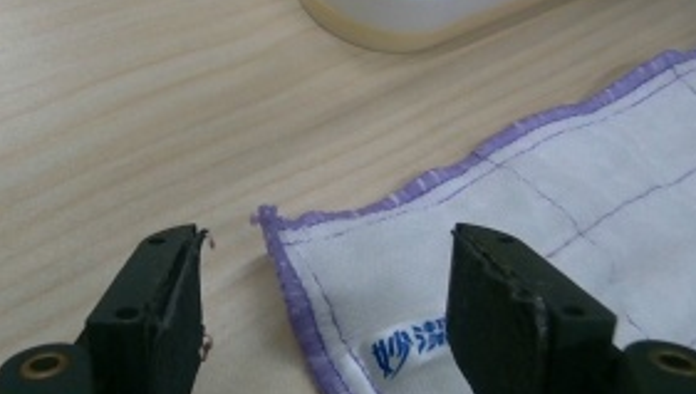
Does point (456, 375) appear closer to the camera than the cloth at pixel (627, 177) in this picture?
Yes.
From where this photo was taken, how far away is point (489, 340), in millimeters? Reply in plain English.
From the lens, point (489, 340) is about 89 mm away.
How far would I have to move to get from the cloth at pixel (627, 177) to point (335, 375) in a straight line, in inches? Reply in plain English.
Between the cloth at pixel (627, 177) and point (335, 375), the distance is 5.0 in.
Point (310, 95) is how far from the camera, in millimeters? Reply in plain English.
Point (310, 95) has a depth from the camera of 186 mm.
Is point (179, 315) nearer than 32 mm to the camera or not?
No.
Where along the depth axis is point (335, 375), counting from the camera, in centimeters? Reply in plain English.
In this image, the depth of point (335, 375) is roughly 13.6 cm.
